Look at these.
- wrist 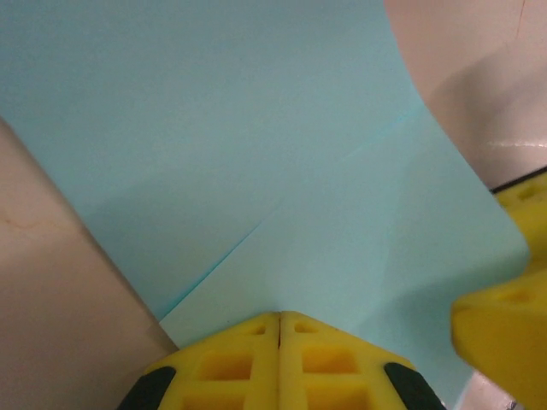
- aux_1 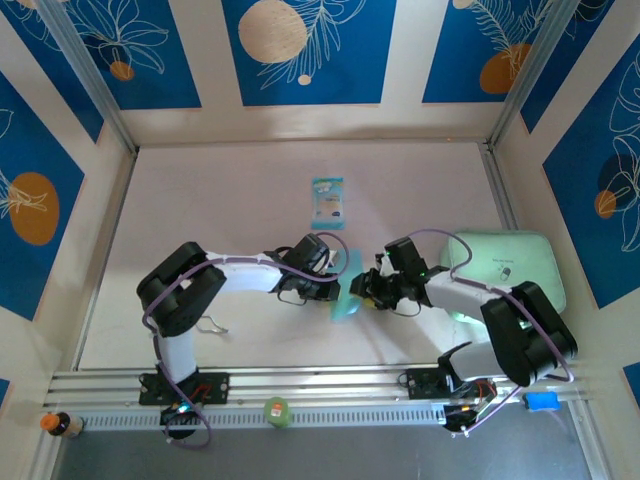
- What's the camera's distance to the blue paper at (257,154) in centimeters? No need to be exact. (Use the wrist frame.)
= 8
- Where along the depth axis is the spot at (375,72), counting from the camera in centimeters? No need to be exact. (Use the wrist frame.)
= 10
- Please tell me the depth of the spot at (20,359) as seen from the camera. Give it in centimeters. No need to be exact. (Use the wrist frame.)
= 6
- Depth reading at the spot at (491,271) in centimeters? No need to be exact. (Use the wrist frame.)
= 11
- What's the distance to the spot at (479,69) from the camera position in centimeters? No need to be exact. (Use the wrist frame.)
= 14
